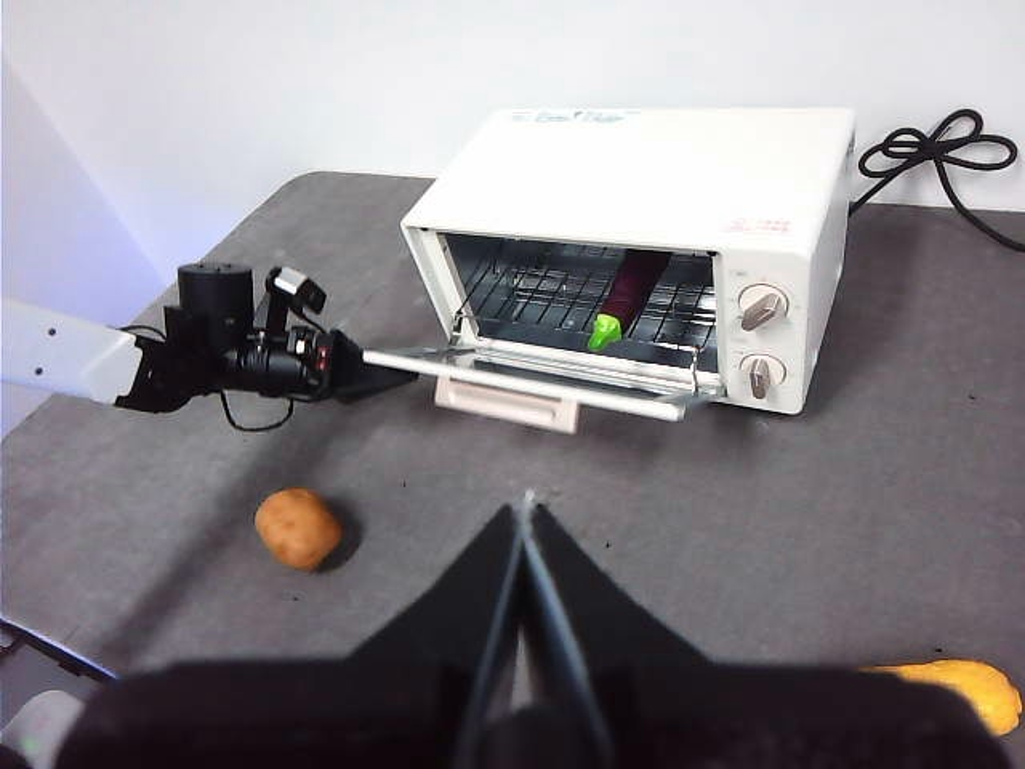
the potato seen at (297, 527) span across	7.7 cm
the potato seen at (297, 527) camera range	63.1 cm
